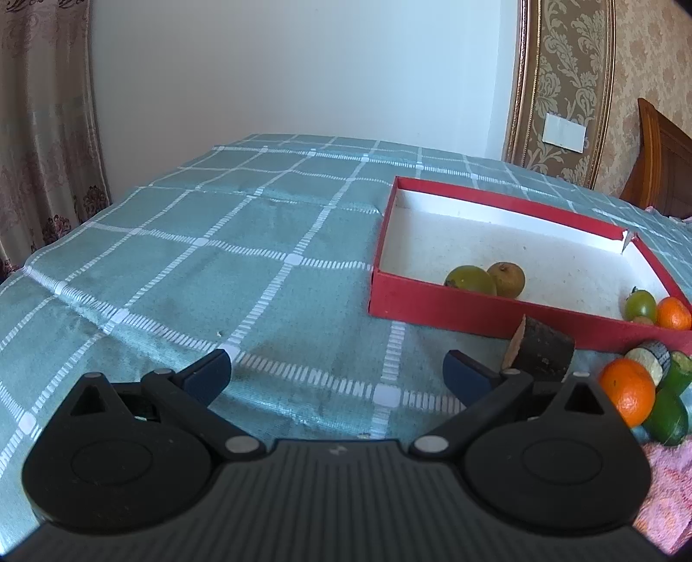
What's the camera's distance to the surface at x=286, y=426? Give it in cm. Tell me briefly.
Estimated at 13.6 centimeters.
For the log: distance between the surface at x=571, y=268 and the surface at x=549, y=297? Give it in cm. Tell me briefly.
It comes to 7.8 centimeters.
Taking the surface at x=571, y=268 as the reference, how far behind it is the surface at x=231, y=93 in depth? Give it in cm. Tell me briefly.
47.8 centimeters behind.
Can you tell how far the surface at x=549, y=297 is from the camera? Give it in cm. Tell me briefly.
Roughly 22.0 centimeters from the viewpoint.
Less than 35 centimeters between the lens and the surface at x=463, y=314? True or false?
true
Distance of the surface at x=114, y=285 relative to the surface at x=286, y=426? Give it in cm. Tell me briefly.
18.0 centimeters or so.
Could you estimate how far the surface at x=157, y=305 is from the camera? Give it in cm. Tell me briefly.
It's 19.7 centimeters away.
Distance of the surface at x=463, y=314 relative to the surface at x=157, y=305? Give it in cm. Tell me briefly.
About 19.9 centimeters.
